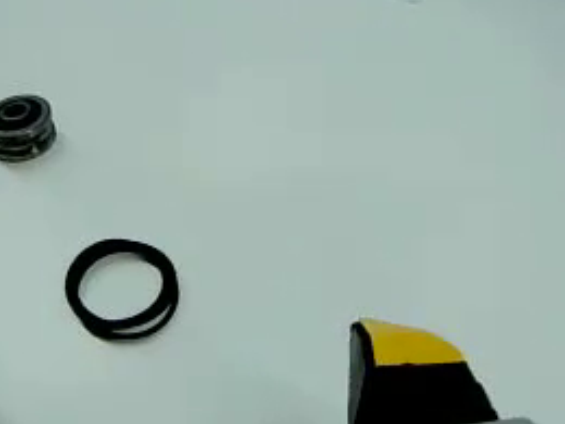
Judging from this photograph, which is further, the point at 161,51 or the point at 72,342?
the point at 161,51

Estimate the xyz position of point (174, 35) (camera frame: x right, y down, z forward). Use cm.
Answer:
(-8.3, -13.9, 33.8)

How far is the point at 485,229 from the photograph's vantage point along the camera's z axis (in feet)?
0.776

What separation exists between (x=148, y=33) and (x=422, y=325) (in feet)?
0.963

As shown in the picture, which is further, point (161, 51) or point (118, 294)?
point (161, 51)

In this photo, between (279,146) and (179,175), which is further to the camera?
(279,146)

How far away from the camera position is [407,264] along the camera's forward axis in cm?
21.5

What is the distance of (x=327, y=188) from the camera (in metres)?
0.243

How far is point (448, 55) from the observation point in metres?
0.369

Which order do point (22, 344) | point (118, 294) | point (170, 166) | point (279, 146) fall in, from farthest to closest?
point (279, 146) > point (170, 166) > point (118, 294) > point (22, 344)

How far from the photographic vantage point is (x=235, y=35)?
13.75 inches

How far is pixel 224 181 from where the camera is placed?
237 mm

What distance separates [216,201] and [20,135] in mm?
111

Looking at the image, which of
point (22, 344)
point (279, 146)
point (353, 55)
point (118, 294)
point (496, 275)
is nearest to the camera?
point (22, 344)

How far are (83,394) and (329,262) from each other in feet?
0.388

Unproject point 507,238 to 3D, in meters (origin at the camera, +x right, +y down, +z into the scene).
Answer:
(0.125, 0.020, 0.234)

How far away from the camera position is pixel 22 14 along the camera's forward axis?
347 mm

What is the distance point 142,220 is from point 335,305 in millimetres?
98

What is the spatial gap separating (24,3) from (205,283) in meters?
0.359

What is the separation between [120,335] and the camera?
0.553 ft

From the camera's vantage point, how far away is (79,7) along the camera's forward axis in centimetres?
36.4

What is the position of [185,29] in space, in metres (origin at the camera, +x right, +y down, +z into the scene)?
(-0.076, -0.149, 0.349)

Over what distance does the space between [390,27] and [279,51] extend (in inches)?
4.94
